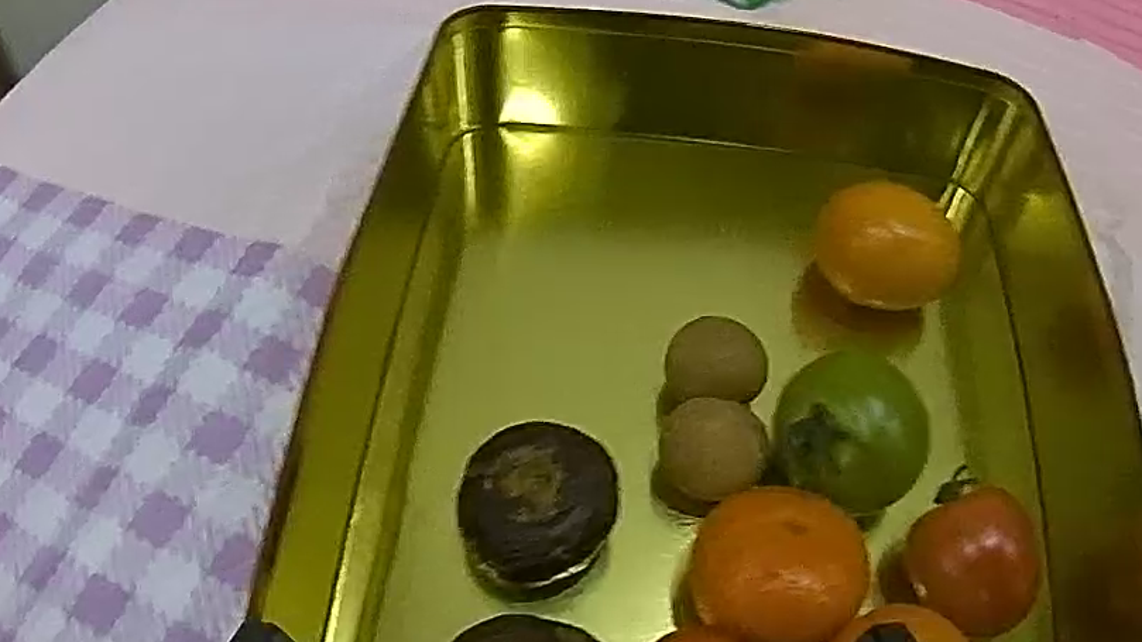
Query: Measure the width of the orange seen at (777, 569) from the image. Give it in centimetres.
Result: Approx. 3.8 centimetres
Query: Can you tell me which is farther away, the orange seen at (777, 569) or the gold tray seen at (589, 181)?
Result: The gold tray
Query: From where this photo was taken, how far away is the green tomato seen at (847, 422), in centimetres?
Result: Approx. 18.6 centimetres
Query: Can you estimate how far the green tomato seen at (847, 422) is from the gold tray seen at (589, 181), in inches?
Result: Approx. 4.6 inches
